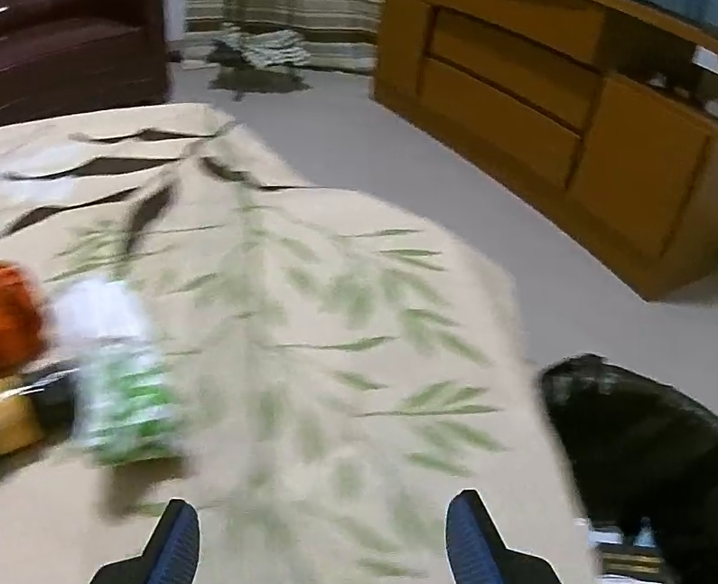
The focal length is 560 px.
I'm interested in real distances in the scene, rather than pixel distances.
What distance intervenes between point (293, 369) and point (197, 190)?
0.158m

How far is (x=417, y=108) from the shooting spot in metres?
1.925

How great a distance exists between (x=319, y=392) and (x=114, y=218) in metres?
0.151

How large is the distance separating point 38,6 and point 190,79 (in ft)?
2.501

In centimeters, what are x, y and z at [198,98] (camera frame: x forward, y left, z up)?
(206.5, 62.3, 79.1)

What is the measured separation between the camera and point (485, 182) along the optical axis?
5.566 ft

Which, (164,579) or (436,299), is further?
(436,299)

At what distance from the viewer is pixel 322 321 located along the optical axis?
214 mm

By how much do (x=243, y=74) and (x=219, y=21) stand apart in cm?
29.2

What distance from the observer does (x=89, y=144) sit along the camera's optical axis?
14.17 inches

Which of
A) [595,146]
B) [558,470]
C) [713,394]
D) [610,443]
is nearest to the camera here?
[558,470]

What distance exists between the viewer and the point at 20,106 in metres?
1.512

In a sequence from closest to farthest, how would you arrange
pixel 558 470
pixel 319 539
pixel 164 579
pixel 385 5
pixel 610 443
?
1. pixel 164 579
2. pixel 319 539
3. pixel 558 470
4. pixel 610 443
5. pixel 385 5

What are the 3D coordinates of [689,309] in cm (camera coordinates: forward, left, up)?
(133.3, -90.8, -1.7)

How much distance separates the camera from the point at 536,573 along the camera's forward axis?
3.25 inches

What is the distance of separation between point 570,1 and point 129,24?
4.924 ft

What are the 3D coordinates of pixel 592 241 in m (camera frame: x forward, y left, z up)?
(1.431, -0.638, 0.152)

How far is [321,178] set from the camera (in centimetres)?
159.1

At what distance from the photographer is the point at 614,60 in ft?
3.995

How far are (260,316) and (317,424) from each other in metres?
0.056

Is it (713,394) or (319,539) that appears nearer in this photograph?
(319,539)

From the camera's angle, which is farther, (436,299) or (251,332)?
(436,299)

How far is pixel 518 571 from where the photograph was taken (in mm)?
83
